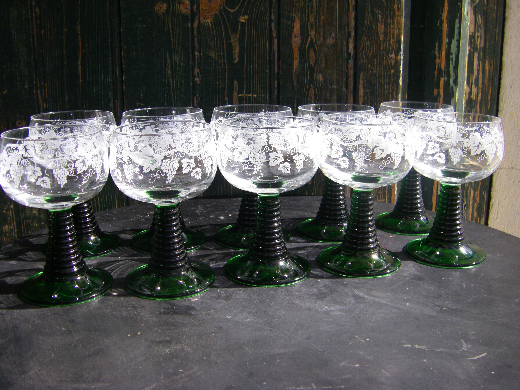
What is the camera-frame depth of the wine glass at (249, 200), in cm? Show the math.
Opposite edges: (265, 104), (220, 243)
True size parallel to the image plane ≈ 14.9 cm
Size in pixels = √((265 - 220)² + (243 - 104)²) = 146 px
Focal length ≈ 570 px
Distance = focal length · true size / size in pixels = 570 · 14.9 / 146 = 58.2 cm
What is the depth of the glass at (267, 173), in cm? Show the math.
Opposite edges: (268, 116), (268, 285)
True size parallel to the image plane ≈ 14.7 cm
Size in pixels = 285 - 116 = 169 px
Distance = focal length · true size / size in pixels = 570 · 14.7 / 169 = 49.6 cm
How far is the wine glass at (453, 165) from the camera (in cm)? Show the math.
Opposite edges: (461, 112), (448, 267)
True size parallel to the image plane ≈ 14.5 cm
Size in pixels = √((461 - 448)² + (267 - 112)²) = 156 px
Distance = focal length · true size / size in pixels = 570 · 14.5 / 156 = 53.0 cm
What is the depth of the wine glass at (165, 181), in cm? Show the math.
Opposite edges: (163, 120), (163, 299)
True size parallel to the image plane ≈ 14.8 cm
Size in pixels = 299 - 120 = 179 px
Distance = focal length · true size / size in pixels = 570 · 14.8 / 179 = 47.1 cm
